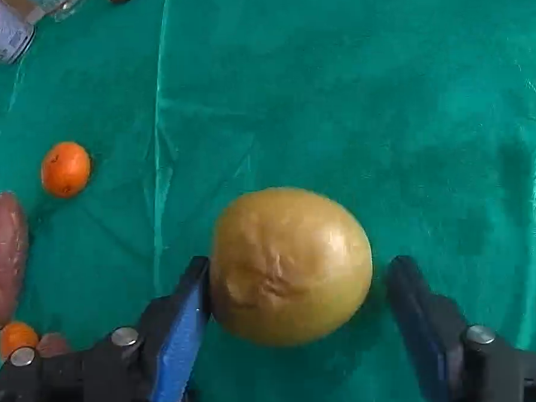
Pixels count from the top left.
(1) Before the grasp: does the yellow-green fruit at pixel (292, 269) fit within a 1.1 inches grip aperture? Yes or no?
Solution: no
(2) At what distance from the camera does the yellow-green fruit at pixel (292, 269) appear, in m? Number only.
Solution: 0.095
